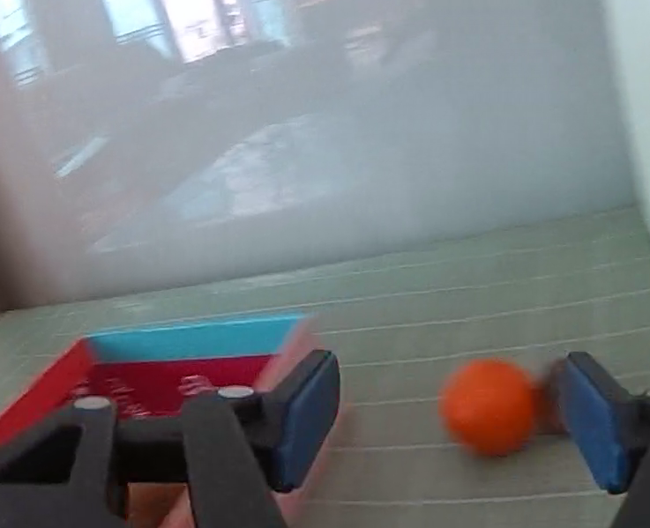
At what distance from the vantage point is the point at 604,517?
20.4 centimetres

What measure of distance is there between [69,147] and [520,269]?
17.79 inches

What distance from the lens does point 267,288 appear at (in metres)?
0.501

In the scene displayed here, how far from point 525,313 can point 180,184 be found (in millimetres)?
343

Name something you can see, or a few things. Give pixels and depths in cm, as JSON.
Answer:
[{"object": "small round orange fruit", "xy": [487, 405], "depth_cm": 24.2}]

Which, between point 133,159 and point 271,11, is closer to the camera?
point 271,11

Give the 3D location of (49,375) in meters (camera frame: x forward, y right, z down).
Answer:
(0.354, -0.160, 0.065)

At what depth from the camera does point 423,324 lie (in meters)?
0.371

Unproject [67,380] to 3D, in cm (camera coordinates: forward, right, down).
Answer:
(36.3, -15.3, 6.9)

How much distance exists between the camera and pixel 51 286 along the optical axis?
0.721m

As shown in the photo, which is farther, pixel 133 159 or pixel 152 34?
pixel 133 159

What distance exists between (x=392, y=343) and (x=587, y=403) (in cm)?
26.3

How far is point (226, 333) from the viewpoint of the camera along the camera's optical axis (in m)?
0.331

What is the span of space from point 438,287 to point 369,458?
0.145 meters

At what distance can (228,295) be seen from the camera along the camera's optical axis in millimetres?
516

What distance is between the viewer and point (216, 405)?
0.315 ft

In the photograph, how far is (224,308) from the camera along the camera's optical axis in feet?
1.626

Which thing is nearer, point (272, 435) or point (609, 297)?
point (272, 435)
